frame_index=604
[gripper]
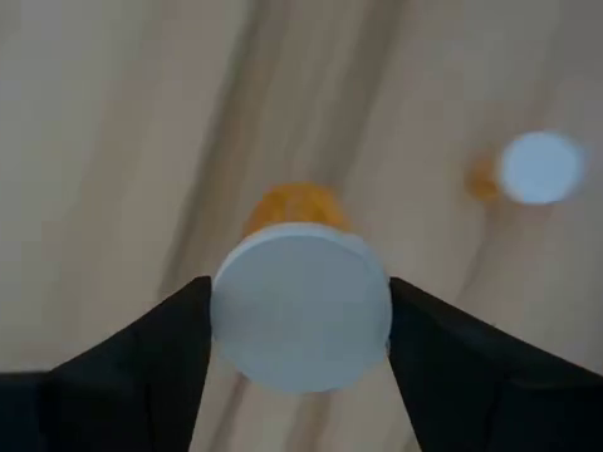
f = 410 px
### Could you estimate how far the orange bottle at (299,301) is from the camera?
9.5 centimetres.

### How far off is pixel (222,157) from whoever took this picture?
34.0 centimetres.

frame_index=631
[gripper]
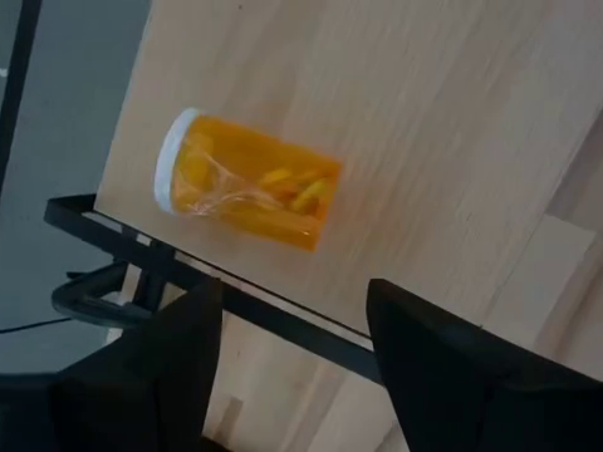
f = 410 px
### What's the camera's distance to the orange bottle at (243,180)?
17.9 centimetres.

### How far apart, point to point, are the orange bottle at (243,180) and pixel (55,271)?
131.9 centimetres.

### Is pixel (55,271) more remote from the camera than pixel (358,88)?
Yes.

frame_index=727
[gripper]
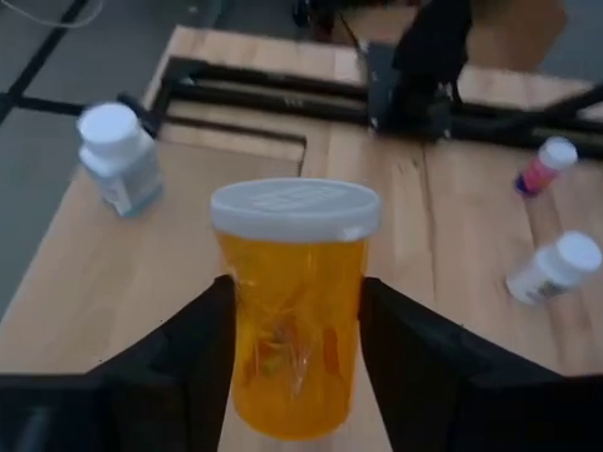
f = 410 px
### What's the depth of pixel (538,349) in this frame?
47.8 centimetres.

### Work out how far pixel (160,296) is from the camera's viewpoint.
29.4 centimetres.

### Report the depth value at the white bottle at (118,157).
27.7 centimetres.

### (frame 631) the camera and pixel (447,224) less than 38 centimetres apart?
Yes.

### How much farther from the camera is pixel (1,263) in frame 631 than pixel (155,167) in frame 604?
106.9 centimetres.

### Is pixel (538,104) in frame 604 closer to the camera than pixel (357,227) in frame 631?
No.

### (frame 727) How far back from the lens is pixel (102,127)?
26.7 centimetres.

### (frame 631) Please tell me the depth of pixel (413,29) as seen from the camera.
17.1 centimetres.

